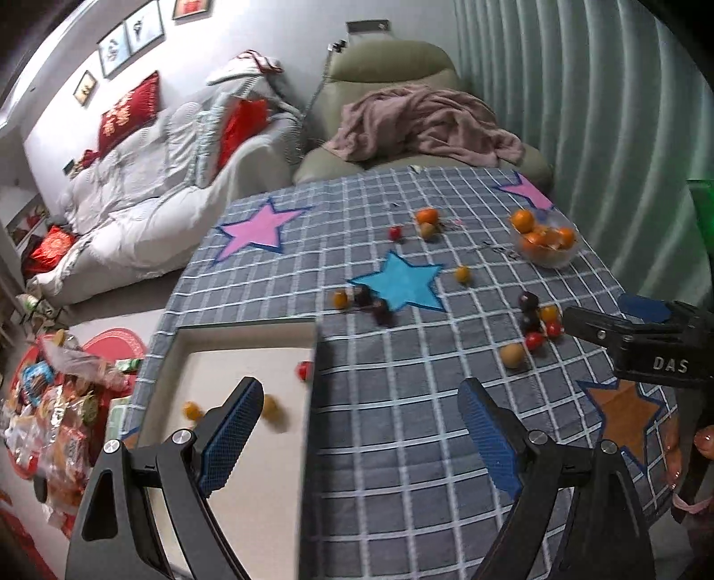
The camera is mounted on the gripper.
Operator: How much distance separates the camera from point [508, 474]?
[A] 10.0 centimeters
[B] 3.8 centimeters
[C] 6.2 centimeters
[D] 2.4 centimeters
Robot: [C]
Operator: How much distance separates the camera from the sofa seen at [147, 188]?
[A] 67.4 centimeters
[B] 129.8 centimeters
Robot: [B]
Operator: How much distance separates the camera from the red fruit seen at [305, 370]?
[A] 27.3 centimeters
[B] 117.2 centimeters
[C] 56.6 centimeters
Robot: [A]
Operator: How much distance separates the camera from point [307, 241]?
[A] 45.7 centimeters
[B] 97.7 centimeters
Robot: [A]
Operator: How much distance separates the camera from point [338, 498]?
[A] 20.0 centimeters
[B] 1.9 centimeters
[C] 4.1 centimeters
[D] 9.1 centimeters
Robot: [A]
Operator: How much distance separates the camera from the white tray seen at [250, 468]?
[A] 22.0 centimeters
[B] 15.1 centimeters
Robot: [A]
